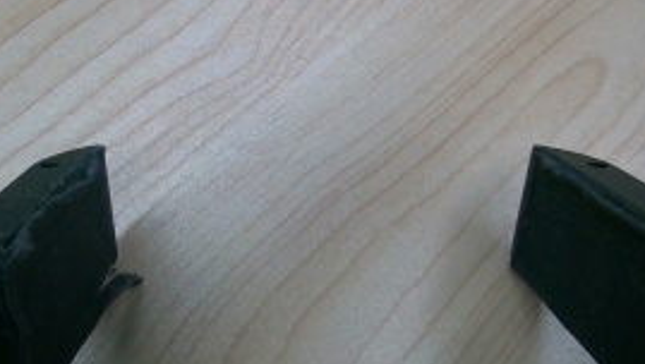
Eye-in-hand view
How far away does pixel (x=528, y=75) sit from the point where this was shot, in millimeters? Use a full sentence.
The z-distance from the camera to pixel (x=528, y=75) is 124 mm.
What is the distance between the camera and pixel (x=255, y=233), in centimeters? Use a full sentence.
From where the picture was taken, pixel (x=255, y=233) is about 10.2 cm away.
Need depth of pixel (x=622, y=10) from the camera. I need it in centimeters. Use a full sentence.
Pixel (x=622, y=10) appears at a camera distance of 13.5 cm.
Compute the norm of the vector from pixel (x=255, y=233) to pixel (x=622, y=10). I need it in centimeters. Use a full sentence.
Measured in 3D, the distance from pixel (x=255, y=233) to pixel (x=622, y=10) is 10.7 cm.
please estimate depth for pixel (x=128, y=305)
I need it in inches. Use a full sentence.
The estimated depth of pixel (x=128, y=305) from the camera is 3.7 in.
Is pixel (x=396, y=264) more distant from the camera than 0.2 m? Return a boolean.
false
